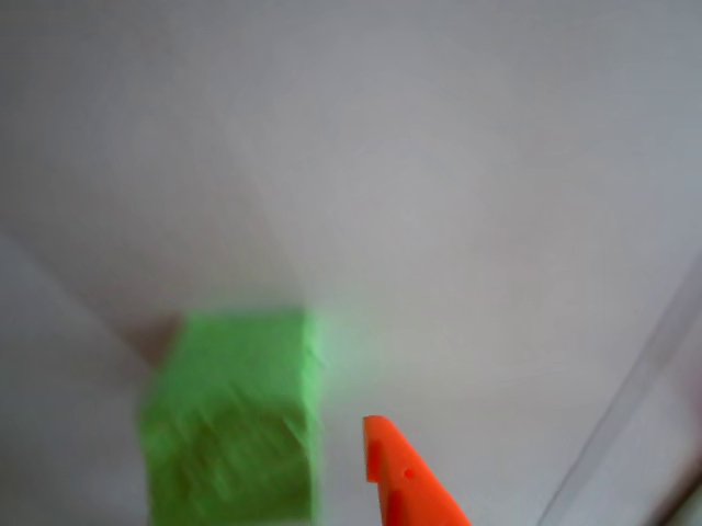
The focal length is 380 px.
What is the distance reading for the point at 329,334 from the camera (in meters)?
0.13

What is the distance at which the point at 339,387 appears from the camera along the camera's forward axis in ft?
0.45

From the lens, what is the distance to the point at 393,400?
140 millimetres

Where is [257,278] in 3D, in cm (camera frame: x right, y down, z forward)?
(-2.9, 0.3, 12.0)

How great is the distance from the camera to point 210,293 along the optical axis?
4.80 inches

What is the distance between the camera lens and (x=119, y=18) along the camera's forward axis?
0.306 feet

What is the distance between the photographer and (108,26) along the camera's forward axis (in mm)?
94

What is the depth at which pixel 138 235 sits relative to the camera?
0.371ft

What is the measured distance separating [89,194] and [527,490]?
19.5cm

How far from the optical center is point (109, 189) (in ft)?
0.35

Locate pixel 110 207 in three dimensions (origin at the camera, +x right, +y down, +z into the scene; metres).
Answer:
(-0.068, -0.017, 0.110)

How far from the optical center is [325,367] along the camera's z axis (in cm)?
13.5

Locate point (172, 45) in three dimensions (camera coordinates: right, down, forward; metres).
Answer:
(-0.044, -0.056, 0.096)
